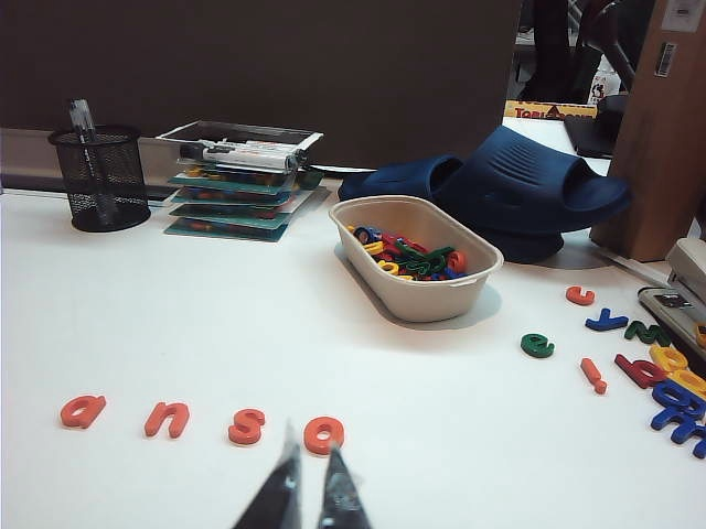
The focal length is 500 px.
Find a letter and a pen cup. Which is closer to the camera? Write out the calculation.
Letter: at (246, 432), depth ~ 30.5 cm
Pen cup: at (102, 170), depth ~ 53.2 cm
Comparison: 30.5 < 53.2
Answer: letter
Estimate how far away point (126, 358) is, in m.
0.365
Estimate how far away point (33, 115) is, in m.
0.734
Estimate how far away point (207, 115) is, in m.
0.704
